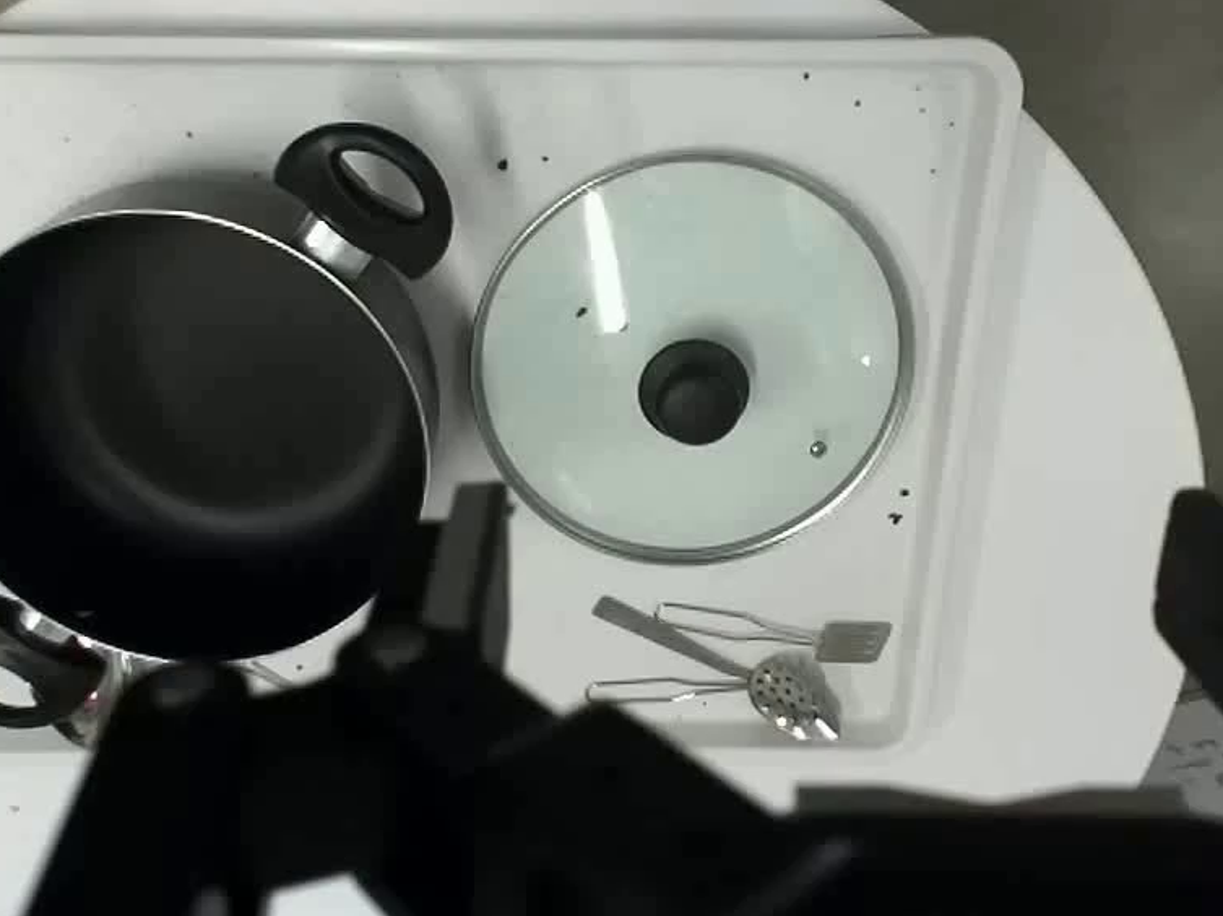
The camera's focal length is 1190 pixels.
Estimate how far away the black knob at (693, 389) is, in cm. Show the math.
Physical size ~ 5.9 cm
Endpoints: (647, 366), (741, 414)
Size in pixels = sqrt((741 - 647)**2 + (414 - 366)**2) = 106 px
Depth = focal length * physical size / size in pixels = 1190 * 5.9 / 106 = 66.2 cm
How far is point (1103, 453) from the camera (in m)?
0.698
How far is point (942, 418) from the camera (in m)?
0.688
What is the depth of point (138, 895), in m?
0.084
